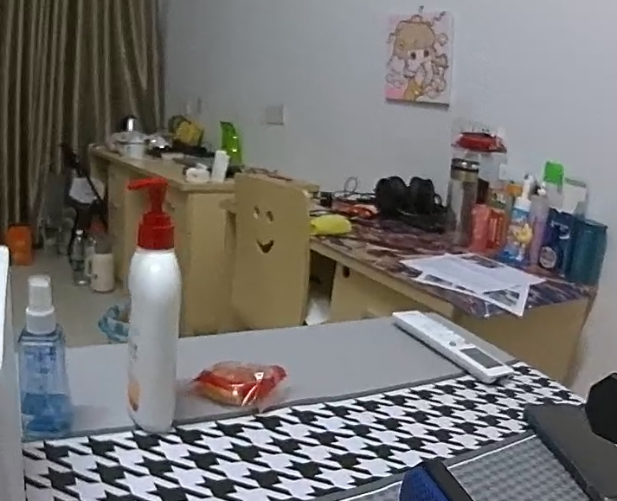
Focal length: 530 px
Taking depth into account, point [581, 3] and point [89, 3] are 3.28 meters apart.
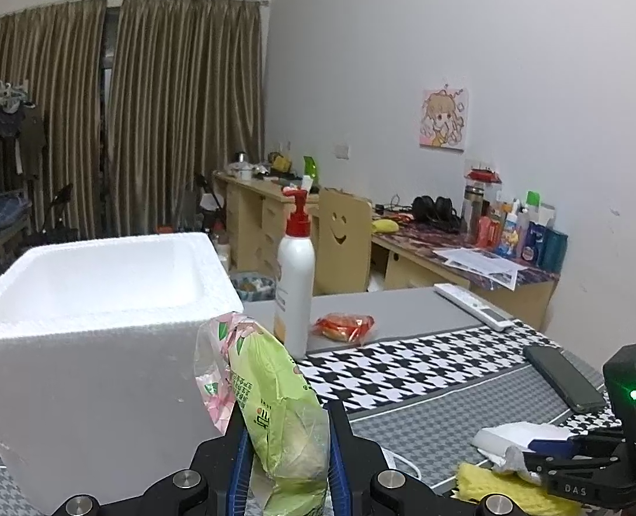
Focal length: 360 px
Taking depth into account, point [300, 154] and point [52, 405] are 3.03 meters apart.
